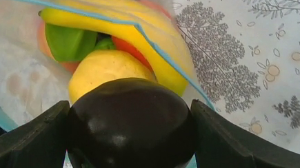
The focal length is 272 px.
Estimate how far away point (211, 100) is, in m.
0.29
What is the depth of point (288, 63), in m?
0.26
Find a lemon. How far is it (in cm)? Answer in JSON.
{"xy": [103, 74], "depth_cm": 22.1}
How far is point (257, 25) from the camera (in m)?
0.28
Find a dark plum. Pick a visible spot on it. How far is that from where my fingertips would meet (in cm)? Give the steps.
Where the fingertips would meet: at (131, 107), depth ≈ 14.9 cm
Dark plum: at (128, 135), depth ≈ 11.0 cm
Forward = object depth − fingertip depth = 11.0 − 14.9 = -3.9 cm
Right of the fingertips ≈ -0.1 cm
Down from the fingertips ≈ 0.6 cm
Distance = √(forward² + right² + down²) = √((-3.9)² + (-0.1)² + 0.6²) = 3.9 cm
